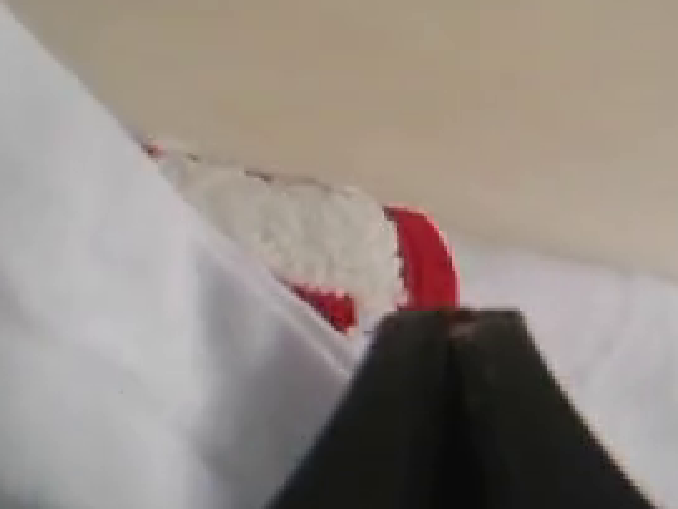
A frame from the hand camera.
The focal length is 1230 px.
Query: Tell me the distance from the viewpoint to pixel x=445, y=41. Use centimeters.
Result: Pixel x=445, y=41 sits about 26.4 cm away.
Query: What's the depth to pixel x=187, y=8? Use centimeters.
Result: 22.9 cm.
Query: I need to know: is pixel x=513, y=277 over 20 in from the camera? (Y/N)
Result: N
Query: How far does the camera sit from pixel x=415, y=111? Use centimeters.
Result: Pixel x=415, y=111 sits about 25.7 cm away.
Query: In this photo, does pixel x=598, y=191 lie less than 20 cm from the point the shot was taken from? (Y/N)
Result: N
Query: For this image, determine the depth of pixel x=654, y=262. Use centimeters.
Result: Close to 29.4 cm.
